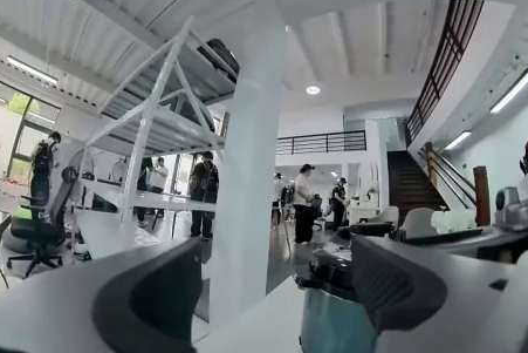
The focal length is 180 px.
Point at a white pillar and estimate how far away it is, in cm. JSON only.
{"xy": [245, 196], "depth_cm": 84.0}
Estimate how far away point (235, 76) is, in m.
1.156
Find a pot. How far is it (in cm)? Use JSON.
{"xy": [330, 297], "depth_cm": 22.5}
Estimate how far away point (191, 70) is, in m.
1.045
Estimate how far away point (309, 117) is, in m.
7.118
